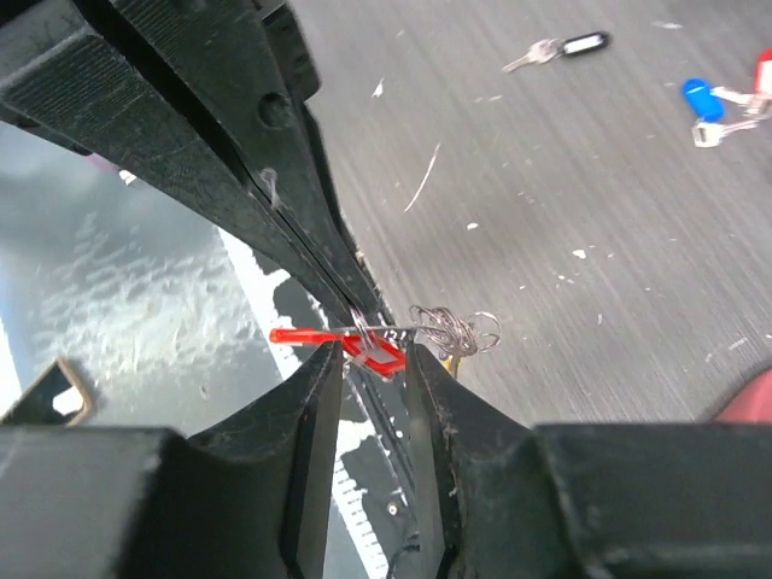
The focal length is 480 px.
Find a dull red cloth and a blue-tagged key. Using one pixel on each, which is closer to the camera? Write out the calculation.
Dull red cloth: pixel (752, 404), depth ≈ 37.9 cm
Blue-tagged key: pixel (706, 105), depth ≈ 43.6 cm
Depths: 37.9 < 43.6
Answer: dull red cloth
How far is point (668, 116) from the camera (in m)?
0.448
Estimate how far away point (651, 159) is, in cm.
44.7
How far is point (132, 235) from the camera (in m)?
0.583
